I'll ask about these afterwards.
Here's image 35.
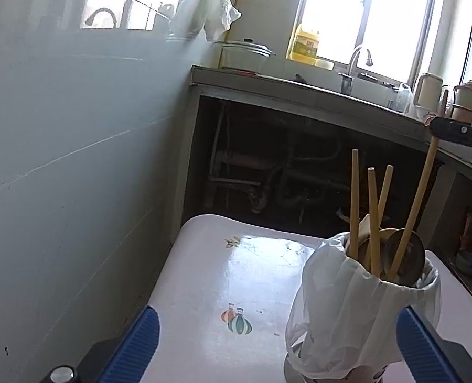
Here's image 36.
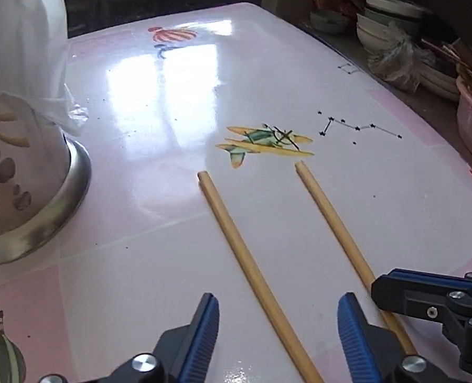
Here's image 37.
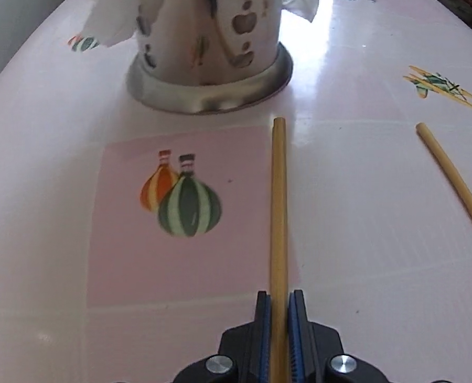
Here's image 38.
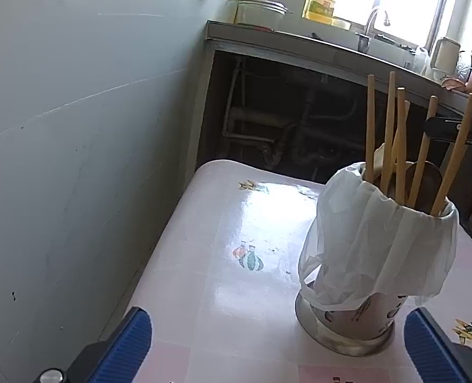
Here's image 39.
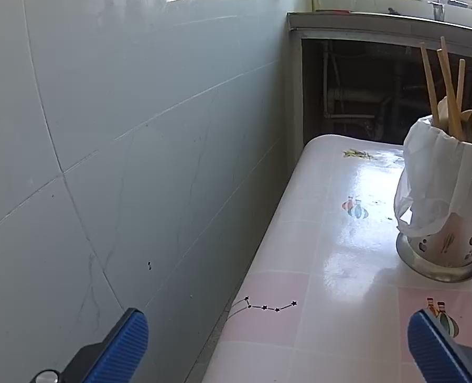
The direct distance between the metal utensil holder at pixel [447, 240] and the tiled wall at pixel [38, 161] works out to 47.6 centimetres.
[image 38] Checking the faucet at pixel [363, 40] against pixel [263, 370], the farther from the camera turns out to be the faucet at pixel [363, 40].
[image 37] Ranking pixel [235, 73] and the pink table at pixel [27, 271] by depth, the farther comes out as pixel [235, 73].
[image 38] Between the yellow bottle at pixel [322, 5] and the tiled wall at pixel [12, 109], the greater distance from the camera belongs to the yellow bottle.
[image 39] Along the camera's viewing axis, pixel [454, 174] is 24.5 centimetres out.
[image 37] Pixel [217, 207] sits 15.5 centimetres from the camera.
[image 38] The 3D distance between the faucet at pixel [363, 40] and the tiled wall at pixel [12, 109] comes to 152.8 centimetres.
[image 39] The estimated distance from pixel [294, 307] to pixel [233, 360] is 8.5 centimetres.
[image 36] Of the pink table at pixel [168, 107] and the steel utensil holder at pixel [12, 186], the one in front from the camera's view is the steel utensil holder.
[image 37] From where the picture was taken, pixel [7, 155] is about 18.1 centimetres away.
